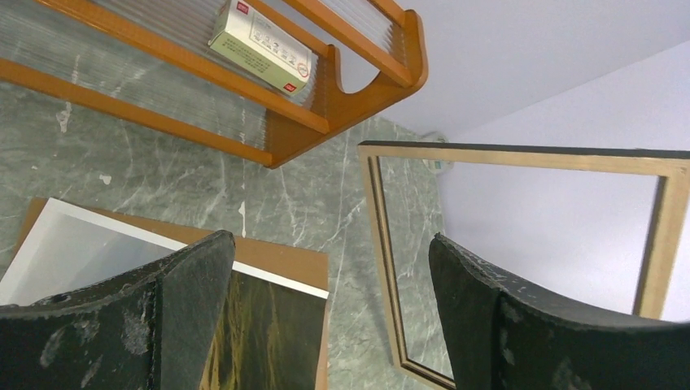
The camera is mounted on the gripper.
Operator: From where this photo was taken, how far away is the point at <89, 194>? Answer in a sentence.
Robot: Looking through the camera, the point at <89, 194> is about 15.4 inches away.
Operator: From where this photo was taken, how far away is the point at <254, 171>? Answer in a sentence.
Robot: Looking through the camera, the point at <254, 171> is about 22.0 inches away.
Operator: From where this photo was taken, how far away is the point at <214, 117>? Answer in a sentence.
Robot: Looking through the camera, the point at <214, 117> is about 20.9 inches away.
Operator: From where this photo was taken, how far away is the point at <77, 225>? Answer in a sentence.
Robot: Looking through the camera, the point at <77, 225> is about 14.7 inches away.
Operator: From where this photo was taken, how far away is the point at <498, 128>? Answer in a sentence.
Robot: Looking through the camera, the point at <498, 128> is about 37.2 inches away.
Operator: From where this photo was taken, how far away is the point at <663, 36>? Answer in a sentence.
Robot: Looking through the camera, the point at <663, 36> is about 27.0 inches away.
